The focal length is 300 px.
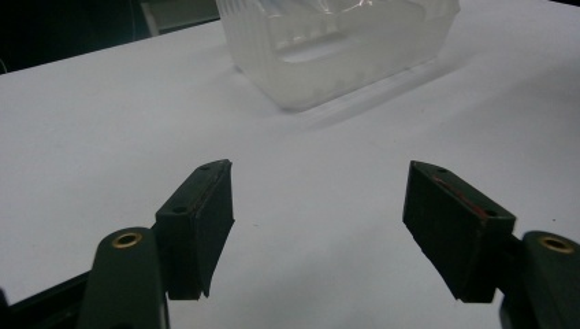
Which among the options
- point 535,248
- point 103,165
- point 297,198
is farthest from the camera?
point 103,165

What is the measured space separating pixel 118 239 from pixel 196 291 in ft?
0.07

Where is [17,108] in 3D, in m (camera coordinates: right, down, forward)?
(-0.260, -0.053, 0.282)

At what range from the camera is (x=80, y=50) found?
1362 millimetres

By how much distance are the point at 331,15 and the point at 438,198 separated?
0.35 metres

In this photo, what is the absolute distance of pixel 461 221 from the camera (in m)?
0.07

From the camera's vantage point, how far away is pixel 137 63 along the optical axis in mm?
344

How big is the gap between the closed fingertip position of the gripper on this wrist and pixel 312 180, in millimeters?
99

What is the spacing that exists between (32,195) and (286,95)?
202mm

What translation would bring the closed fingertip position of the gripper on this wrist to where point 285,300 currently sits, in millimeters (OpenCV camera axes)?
(-13, 64, 40)

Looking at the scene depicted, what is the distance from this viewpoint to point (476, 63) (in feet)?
1.09

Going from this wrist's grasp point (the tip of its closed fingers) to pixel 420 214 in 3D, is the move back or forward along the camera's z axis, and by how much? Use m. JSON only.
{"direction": "back", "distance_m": 0.019}

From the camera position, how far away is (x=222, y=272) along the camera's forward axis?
165mm

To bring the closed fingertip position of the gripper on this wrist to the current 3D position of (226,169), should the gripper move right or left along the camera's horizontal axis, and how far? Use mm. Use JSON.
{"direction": "left", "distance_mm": 31}

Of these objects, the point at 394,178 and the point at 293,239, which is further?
the point at 394,178

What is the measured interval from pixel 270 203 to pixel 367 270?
0.240ft

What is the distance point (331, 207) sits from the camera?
19.4 centimetres

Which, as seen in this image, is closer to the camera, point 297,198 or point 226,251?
point 226,251

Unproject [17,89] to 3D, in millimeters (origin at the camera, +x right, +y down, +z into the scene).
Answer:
(-283, -77, 307)

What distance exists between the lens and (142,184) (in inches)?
8.35

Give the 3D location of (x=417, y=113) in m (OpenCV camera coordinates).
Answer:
(0.116, -0.046, 0.266)

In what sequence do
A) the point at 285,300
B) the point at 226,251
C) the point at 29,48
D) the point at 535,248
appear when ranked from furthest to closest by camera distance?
the point at 29,48
the point at 226,251
the point at 285,300
the point at 535,248

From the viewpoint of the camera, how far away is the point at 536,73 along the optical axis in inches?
12.40

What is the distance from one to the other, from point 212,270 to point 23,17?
1817 millimetres

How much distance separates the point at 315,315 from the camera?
5.81 inches

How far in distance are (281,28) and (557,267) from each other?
0.35 m

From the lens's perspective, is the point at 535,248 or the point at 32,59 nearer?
the point at 535,248
